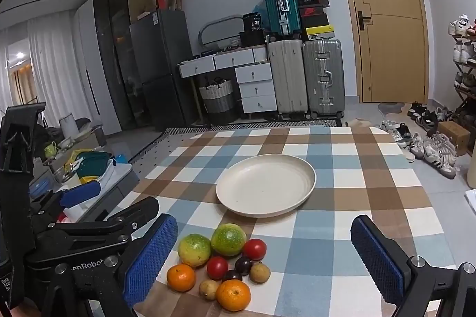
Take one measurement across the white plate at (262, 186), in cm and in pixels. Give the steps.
Physical size: about 19.5 cm
Edge pixels: (216, 185), (314, 185)
Apparent size = 314 - 216 = 98 px
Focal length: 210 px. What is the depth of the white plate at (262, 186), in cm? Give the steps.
Distance from the camera = focal length * physical size / apparent size = 210 * 19.5 / 98 = 41.8 cm
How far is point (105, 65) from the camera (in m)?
2.195
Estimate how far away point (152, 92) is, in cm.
218.3
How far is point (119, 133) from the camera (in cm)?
279.4
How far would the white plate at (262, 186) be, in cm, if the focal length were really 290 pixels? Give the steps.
Distance from the camera = focal length * physical size / apparent size = 290 * 19.5 / 98 = 57.7 cm
